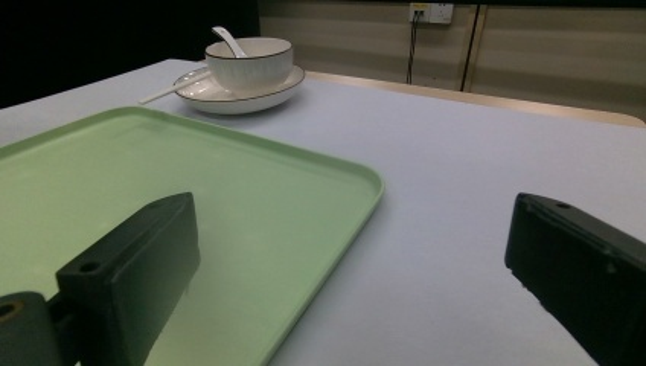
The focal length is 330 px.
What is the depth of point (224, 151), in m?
0.340
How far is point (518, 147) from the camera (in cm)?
33.4
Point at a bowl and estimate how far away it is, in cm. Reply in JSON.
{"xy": [255, 73], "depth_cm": 40.2}
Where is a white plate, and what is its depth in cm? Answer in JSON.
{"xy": [241, 104], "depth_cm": 39.4}
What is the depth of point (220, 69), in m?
0.399
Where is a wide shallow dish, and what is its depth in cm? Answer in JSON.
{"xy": [288, 199], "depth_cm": 27.3}
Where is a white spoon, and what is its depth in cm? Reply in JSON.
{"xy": [223, 34], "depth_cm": 46.5}
